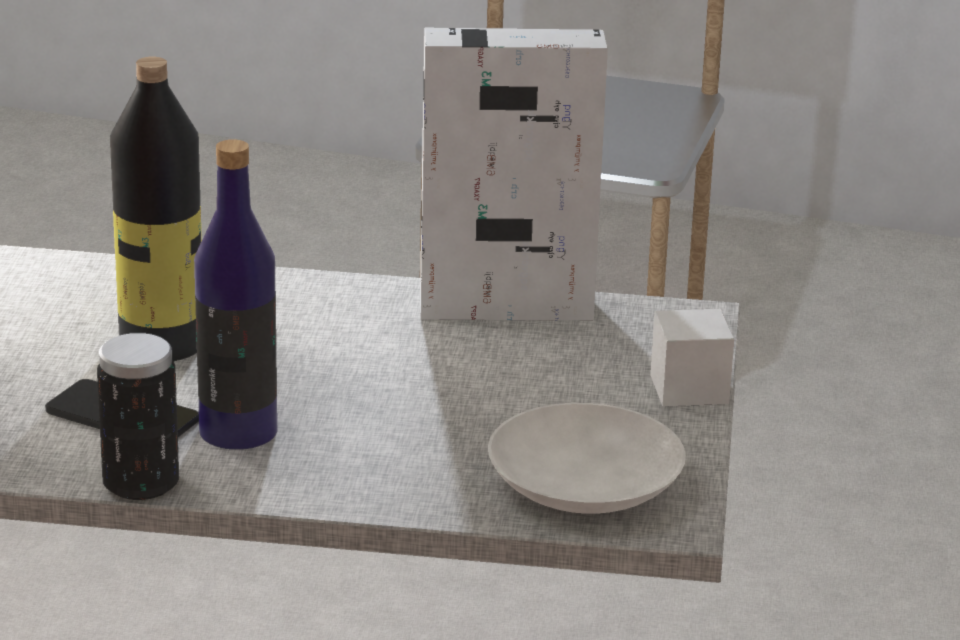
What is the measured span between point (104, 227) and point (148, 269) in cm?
230.9

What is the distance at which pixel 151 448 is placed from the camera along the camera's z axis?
2300 millimetres

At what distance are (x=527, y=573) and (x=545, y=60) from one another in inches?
54.24

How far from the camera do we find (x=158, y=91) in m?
2.46

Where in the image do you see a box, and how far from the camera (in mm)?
[511,173], 2592 mm

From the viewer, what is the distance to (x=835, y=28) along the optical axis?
186.34 inches

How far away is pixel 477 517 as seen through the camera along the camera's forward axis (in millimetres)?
2316

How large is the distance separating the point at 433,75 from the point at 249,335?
35.9cm

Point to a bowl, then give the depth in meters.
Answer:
(586,456), 2.411 meters

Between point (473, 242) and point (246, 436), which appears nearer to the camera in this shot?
point (246, 436)

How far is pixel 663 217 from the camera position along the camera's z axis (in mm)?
3946

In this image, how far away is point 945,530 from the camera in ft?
12.78

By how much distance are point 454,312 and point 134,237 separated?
0.36 meters

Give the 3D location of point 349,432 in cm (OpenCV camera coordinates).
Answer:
(-12.7, 11.0, 244.9)

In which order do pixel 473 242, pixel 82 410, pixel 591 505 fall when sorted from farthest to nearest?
pixel 473 242 > pixel 82 410 > pixel 591 505

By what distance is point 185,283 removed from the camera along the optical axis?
253.9 centimetres

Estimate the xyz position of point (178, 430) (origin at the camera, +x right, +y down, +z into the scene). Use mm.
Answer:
(-292, 107, 2429)

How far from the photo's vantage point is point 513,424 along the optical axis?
2.40 meters
